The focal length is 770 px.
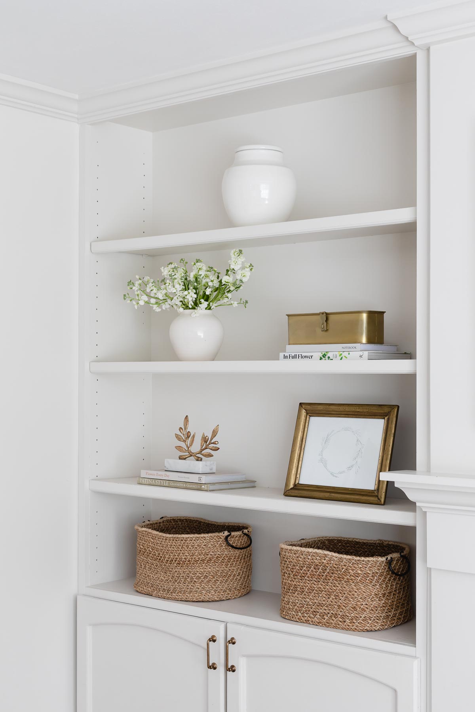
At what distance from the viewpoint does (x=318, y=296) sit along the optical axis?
7.62 feet

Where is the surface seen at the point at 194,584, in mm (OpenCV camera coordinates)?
(-126, 668, 2248)

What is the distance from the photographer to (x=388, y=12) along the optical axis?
1.82 m

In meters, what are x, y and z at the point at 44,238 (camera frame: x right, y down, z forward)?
(-0.60, -0.37, 2.40)

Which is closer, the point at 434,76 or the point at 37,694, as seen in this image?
the point at 434,76

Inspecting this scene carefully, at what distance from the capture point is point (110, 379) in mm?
2562

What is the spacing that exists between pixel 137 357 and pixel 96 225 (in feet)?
1.53

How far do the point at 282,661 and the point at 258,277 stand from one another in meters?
1.14

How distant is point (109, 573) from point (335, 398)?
0.96 m

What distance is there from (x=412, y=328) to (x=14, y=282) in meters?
1.18

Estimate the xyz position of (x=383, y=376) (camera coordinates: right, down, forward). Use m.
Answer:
(0.42, 0.06, 2.19)

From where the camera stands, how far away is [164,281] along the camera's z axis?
2.66 metres

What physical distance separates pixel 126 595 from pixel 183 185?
4.45ft

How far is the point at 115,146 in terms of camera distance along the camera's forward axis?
2.57m

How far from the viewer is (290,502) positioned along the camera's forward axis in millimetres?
2047

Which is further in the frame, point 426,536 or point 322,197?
point 322,197

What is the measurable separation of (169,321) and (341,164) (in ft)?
2.64

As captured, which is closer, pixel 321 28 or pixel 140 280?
pixel 321 28

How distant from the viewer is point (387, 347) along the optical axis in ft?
6.68

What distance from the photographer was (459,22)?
174 cm

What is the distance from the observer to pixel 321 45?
1.96 metres
